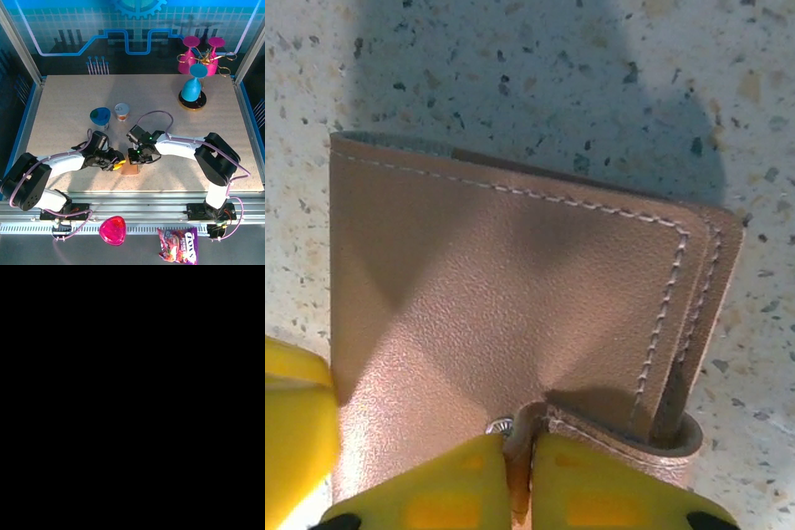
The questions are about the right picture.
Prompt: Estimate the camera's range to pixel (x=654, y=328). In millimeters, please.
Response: 81

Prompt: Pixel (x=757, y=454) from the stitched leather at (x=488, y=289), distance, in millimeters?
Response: 63

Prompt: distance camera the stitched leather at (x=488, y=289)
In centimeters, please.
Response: 9.0

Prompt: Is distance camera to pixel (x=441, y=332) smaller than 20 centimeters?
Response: Yes.

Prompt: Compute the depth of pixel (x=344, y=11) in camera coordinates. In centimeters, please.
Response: 10.4

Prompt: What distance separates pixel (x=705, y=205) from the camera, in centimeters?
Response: 8.7

